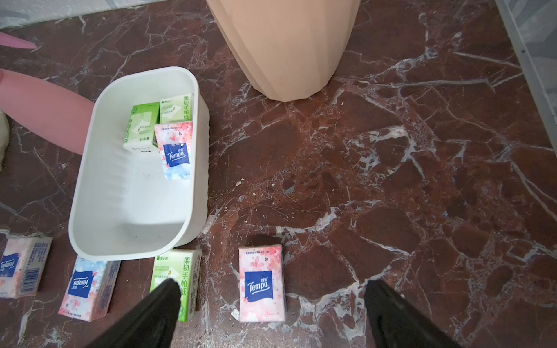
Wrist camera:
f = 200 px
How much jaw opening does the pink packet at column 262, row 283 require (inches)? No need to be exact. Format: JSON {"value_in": 2}
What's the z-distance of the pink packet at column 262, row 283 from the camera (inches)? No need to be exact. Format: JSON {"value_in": 9}
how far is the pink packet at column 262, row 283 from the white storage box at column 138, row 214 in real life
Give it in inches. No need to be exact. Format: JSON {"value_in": 9}
